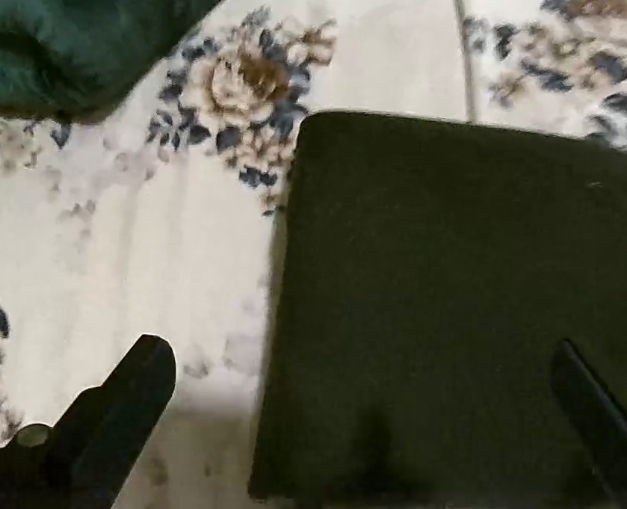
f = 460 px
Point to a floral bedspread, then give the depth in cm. (178, 264), 31.7 cm
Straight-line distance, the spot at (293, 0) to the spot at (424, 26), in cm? 14.5 cm
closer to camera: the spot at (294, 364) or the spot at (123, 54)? the spot at (294, 364)
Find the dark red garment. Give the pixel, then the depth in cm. not in frame
